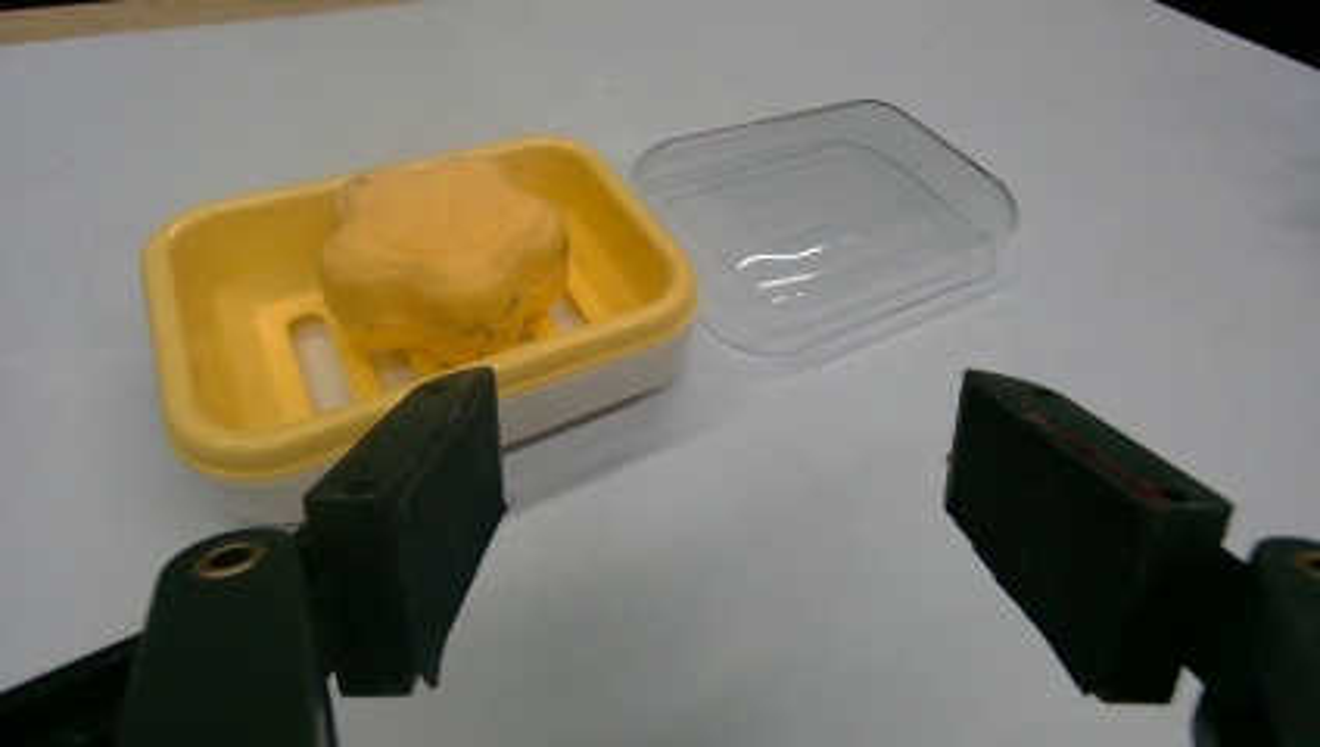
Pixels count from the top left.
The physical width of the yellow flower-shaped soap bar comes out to 0.062 metres.
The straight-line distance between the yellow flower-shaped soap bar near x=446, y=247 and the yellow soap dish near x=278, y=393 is 0.061 metres.
